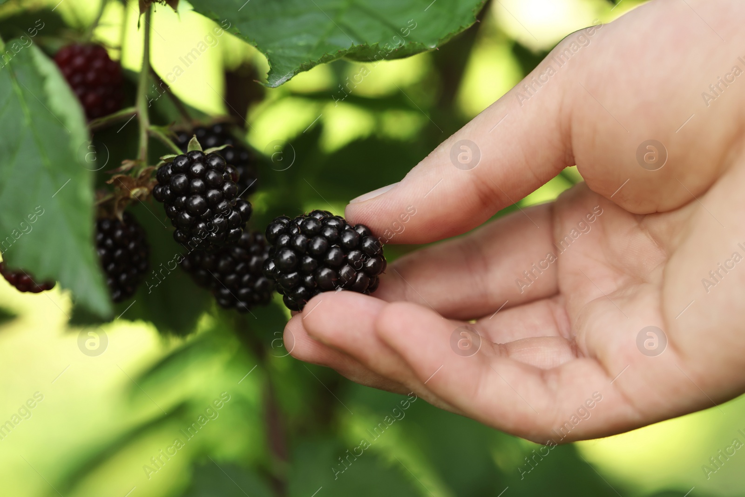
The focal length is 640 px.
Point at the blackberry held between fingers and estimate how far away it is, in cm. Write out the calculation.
Location: (322, 256)
Endpoints: (270, 256), (384, 258)
Size in the image = √((384 - 270)² + (258 - 256)²) = 114 px
True size ≈ 2.7 cm
Depth = focal length × true size / size in the image = 640 × 2.7 / 114 = 15.2 cm
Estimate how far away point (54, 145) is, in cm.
11.2
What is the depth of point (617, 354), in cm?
14.7
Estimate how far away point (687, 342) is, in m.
0.141
